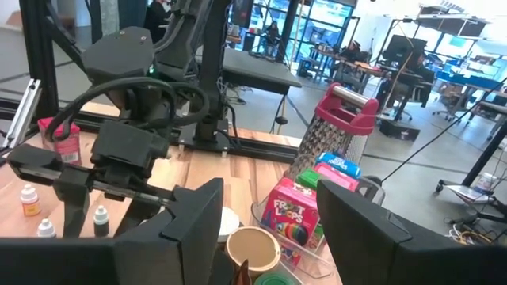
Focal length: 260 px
After a horizontal flip (left swapped with right), which half of the image would the small white-capped bottle at (30, 204) be in, right or left? right
Would the white cap at (48, 228) be cut away before the middle if you cropped the photo bit by bit from its right side? no
